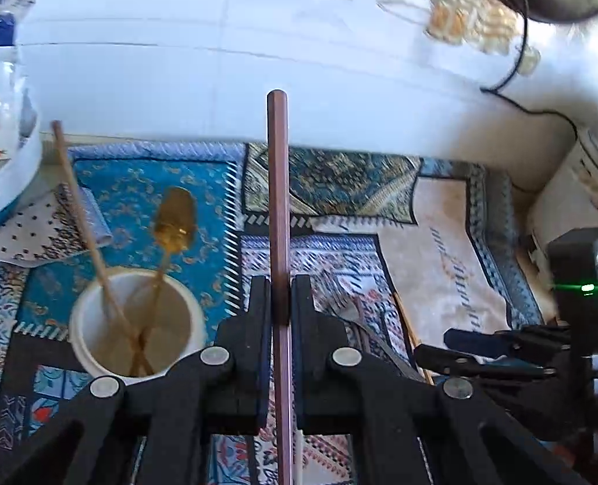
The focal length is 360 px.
If you measured from the camera, how much farther would the white cup at x=137, y=334 be than the wooden chopstick at x=79, y=207?

1.5 inches

Please tell me whether the spot at pixel x=228, y=384 or the brown-pink chopstick at x=278, y=195 is farther from the camera.

the brown-pink chopstick at x=278, y=195

What's the depth of the spot at pixel x=25, y=245 in this frame?

11.8 inches

Which one's further back, the spot at pixel x=98, y=11 or the gold spoon at x=175, y=218?

the spot at pixel x=98, y=11

Does the spot at pixel x=34, y=15 fall at a range of less than 5.1 inches from the camera? (yes/no)

no

How far away from the viewer does the spot at pixel x=496, y=59 sit?

14.1 inches

Estimate the distance from the camera to the spot at pixel x=422, y=287.

16.3 inches

